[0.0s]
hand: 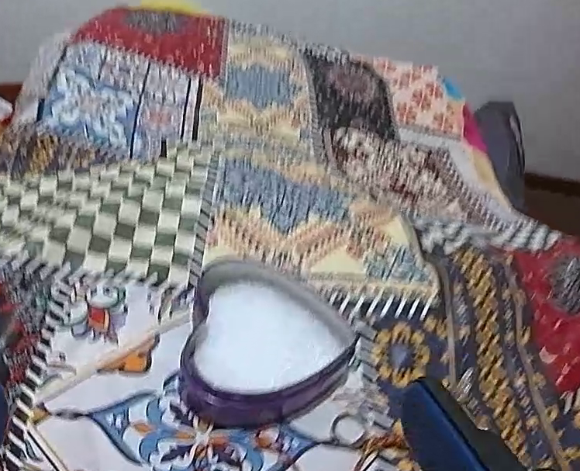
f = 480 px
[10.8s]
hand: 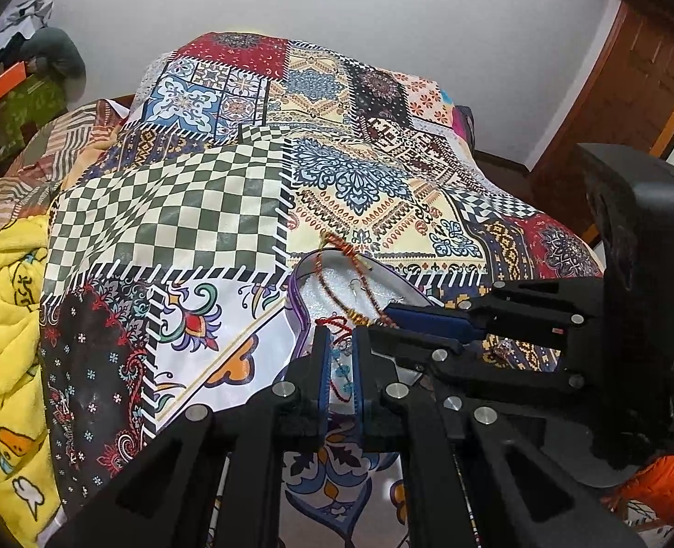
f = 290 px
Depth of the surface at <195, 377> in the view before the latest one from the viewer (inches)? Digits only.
9.0
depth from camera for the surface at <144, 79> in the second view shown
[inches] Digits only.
14.1
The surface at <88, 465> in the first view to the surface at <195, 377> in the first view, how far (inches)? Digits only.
2.8
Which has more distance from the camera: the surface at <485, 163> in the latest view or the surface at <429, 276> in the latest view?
surface at <485, 163> in the latest view
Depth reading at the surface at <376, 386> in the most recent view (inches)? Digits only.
3.2
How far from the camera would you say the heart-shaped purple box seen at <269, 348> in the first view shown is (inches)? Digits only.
10.4
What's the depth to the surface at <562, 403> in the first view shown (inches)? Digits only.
11.3
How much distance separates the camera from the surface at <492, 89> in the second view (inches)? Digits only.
49.4
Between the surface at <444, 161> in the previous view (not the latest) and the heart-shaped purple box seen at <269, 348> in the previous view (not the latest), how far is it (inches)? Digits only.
21.9
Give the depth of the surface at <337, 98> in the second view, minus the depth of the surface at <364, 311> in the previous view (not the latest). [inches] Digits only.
6.9
